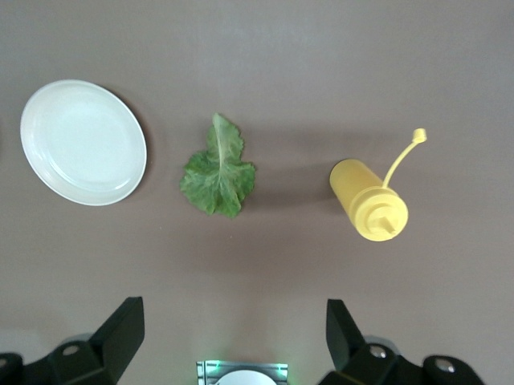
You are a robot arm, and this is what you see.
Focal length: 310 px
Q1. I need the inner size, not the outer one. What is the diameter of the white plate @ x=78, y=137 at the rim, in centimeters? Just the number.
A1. 19

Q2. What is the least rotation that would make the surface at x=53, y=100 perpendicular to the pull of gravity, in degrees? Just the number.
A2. 15

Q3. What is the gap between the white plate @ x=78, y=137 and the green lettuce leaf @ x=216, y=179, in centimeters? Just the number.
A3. 6

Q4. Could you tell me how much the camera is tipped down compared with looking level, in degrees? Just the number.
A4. 71

